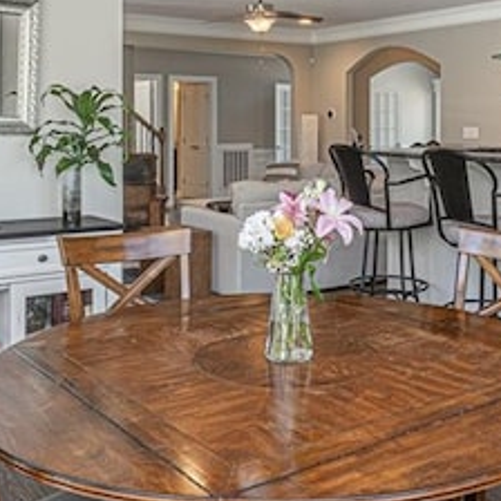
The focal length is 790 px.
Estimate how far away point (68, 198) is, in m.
3.447
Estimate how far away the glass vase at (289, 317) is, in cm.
185.2
